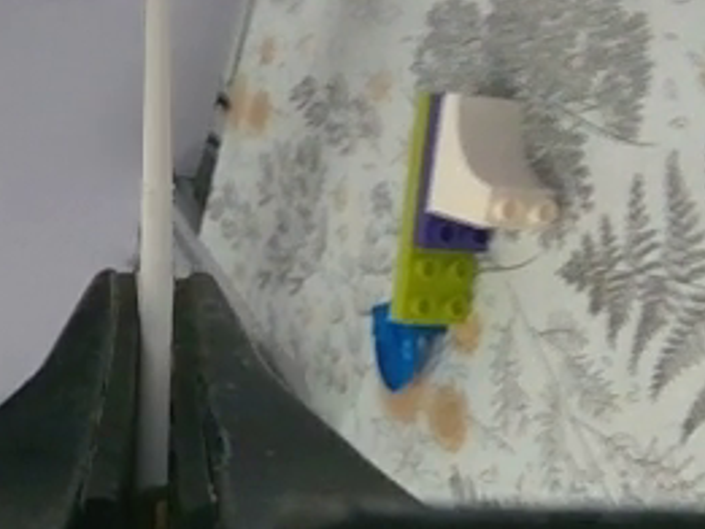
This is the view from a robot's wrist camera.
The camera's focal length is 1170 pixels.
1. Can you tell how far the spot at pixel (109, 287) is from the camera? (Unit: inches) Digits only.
5.1
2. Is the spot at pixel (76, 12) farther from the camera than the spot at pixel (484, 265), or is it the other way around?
spot at pixel (76, 12)
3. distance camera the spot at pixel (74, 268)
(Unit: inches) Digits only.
34.3
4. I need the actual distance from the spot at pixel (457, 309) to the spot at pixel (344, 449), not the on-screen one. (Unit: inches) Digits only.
16.6
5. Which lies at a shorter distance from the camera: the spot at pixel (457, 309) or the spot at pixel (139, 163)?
spot at pixel (457, 309)
